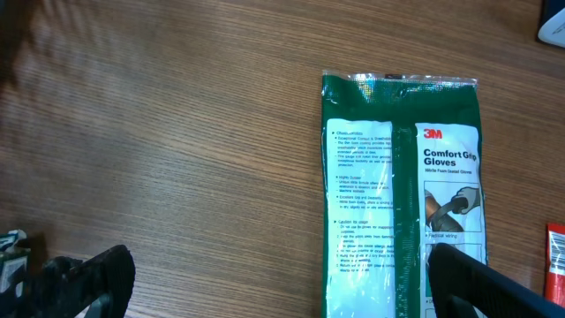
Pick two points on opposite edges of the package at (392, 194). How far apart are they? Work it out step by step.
True size: about 12.7 cm
Endpoints: (326, 195), (482, 194)
Size in the image = sqrt((482 - 326)^2 + (195 - 194)^2) = 156 px
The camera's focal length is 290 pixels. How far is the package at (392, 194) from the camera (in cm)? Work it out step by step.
Depth = focal length * true size / size in the image = 290 * 12.7 / 156 = 23.6 cm
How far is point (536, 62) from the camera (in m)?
0.258
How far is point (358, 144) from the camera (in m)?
0.229
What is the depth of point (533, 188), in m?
0.243
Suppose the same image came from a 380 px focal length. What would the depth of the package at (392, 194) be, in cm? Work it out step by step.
Depth = focal length * true size / size in the image = 380 * 12.7 / 156 = 30.9 cm
